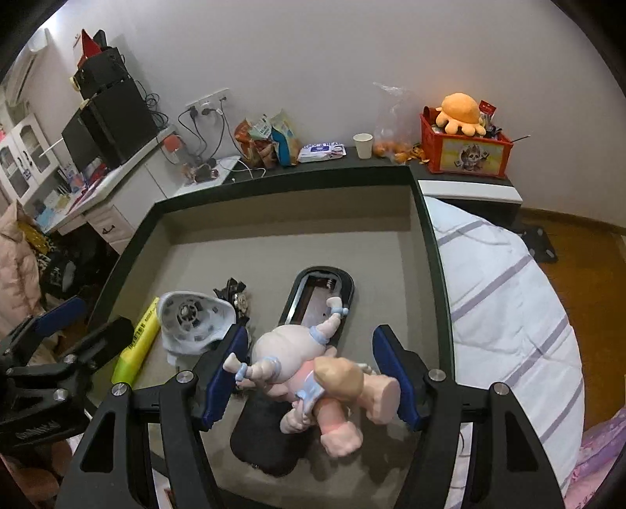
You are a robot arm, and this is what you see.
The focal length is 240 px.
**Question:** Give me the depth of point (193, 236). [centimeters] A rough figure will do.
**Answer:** around 26 centimeters

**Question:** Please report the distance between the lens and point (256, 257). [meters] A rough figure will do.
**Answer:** around 0.22 meters

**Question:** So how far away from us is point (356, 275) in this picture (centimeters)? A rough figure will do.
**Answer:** around 19 centimeters

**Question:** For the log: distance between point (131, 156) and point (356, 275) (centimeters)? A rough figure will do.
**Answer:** around 111 centimeters

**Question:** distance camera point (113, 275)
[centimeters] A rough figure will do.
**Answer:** around 19 centimeters

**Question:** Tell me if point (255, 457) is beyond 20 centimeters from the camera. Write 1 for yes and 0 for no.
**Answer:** 0

